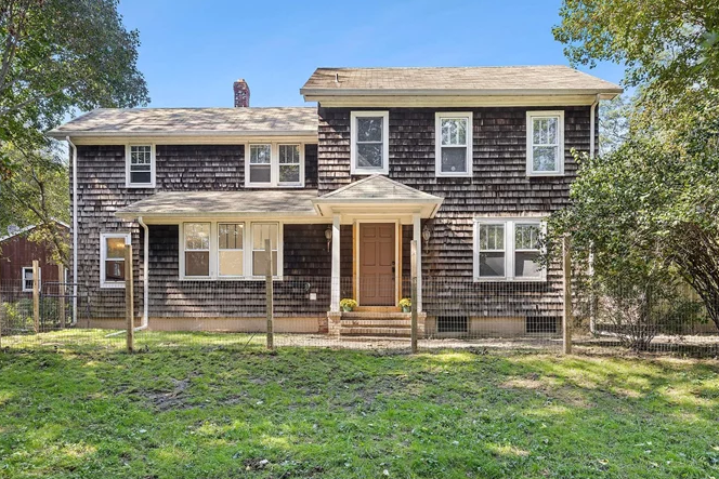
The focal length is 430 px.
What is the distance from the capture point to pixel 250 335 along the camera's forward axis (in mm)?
10230

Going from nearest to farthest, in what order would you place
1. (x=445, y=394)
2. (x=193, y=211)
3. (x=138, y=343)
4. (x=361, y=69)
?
1. (x=445, y=394)
2. (x=138, y=343)
3. (x=193, y=211)
4. (x=361, y=69)

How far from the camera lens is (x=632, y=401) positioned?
5.72 m

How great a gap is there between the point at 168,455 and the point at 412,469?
2.24 metres

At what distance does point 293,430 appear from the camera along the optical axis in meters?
4.55

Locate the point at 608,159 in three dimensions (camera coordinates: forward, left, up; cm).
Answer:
(809, -466, 150)

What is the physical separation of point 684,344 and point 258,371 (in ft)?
25.3

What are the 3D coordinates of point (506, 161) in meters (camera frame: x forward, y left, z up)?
(10.98, -3.72, 1.98)

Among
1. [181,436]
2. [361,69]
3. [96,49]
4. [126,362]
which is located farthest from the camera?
[96,49]

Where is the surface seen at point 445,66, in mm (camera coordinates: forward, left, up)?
(13031, -2587, 5204)

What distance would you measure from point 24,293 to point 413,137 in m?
10.3

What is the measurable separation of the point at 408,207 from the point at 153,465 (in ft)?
23.4

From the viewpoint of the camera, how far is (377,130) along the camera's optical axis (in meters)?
11.1

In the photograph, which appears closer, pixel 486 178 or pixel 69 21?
pixel 486 178

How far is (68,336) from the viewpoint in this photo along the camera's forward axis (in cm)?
953

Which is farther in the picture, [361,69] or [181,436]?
[361,69]

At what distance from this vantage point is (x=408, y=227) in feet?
36.2

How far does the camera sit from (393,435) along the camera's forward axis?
14.5ft

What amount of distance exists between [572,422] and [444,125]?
7.96 meters

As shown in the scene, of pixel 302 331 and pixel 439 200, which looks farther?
pixel 302 331

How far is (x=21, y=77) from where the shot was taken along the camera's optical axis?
1571 centimetres

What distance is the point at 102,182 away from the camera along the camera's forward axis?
12164mm

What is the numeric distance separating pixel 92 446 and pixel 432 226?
8470 mm
